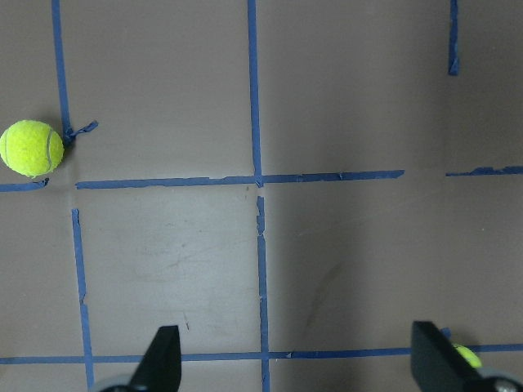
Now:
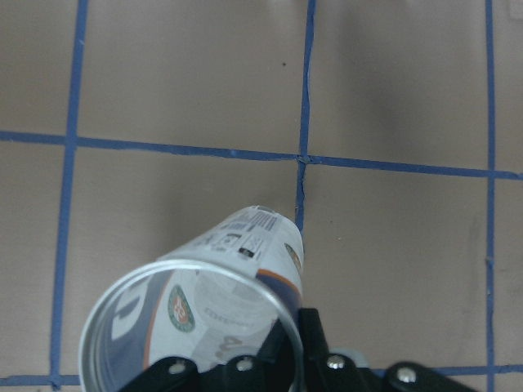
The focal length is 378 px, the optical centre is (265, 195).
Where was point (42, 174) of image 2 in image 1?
[231, 13]
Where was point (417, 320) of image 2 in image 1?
out of view
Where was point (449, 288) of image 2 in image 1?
out of view
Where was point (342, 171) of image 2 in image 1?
out of view
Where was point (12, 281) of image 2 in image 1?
[220, 104]
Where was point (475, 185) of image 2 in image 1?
out of view
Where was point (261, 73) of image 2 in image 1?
out of view
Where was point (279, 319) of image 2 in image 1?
on the gripper
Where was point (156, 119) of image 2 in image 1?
out of view
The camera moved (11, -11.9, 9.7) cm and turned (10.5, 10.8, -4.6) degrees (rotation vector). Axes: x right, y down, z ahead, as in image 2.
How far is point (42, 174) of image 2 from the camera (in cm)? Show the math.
Match in image 1: (231, 13)
Lens distortion: small
With the camera's turn undone = (231, 13) rotated by (-10.5, -10.8, 4.6) degrees = (174, 83)
Parallax in x = 174 - 42 = 132 px
Pixels from centre = 174 - 265 = -91 px
Depth = (focal length * move right - pixels from centre * move ahead) / parallax = (378 * 11 - (-91) * 9.7) / 132 = (4158 - (-882.7)) / 132 = 5040.7 / 132 = 38.2 cm
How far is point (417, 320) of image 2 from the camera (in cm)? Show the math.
Match in image 1: out of view, so can't triangulate
Depth ≈ 44.2 cm
